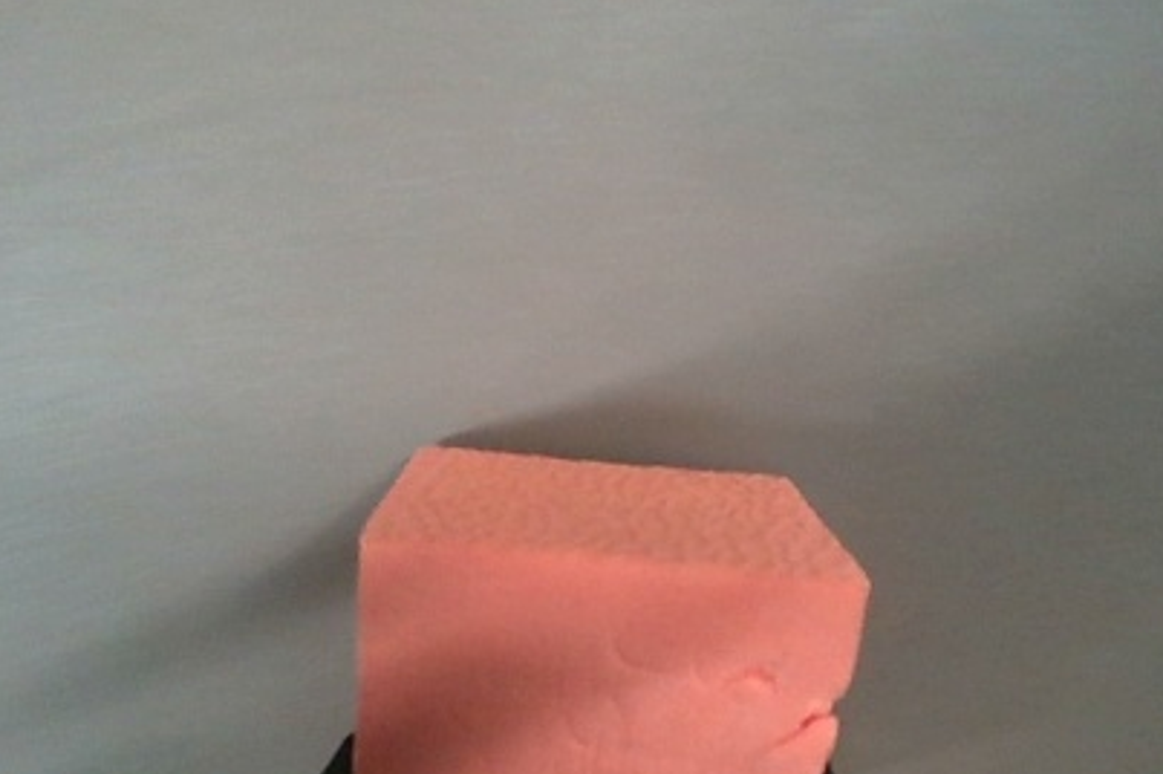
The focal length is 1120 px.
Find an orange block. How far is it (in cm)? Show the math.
Location: (607, 648)
Endpoints: (356, 745), (823, 764)
Size in pixels = sqrt((823 - 356)^2 + (764 - 745)^2) = 467 px
Real size: about 5.5 cm
Depth = focal length * real size / size in pixels = 1120 * 5.5 / 467 = 13.2 cm
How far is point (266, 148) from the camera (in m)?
0.17
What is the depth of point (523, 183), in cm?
17.2
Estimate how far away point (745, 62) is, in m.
0.17
